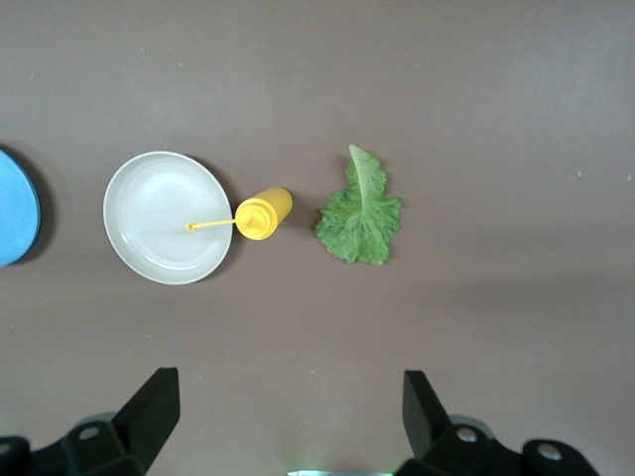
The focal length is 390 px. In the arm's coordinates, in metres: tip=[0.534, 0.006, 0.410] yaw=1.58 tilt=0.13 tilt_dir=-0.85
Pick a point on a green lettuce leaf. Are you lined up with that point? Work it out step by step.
Green lettuce leaf: pixel (358, 223)
Going straight down, the gripper lands at: (337, 225)
Gap right in the image ≈ 0.029 m
Gap up in the image ≈ 0.004 m
Image right, in the arm's axes = (cos(yaw), sin(yaw)) = (cos(1.58), sin(1.58)) = (-0.009, 1.000)
Image up, in the arm's axes = (-sin(yaw), cos(yaw)) = (-1.000, -0.009)
Move = gap right · image right + gap up · image up = 0.029 · (-0.009, 1.000) + 0.004 · (-1.000, -0.009) = (-0.004, 0.029) m
Target = tip + move = (0.534, 0.006) + (-0.004, 0.029) = (0.530, 0.035) m
Distance to move = √((-0.004)² + 0.029²) = 0.029 m
Lined up (within 0.02 m)? 0.029 ≥ 0.02, so no
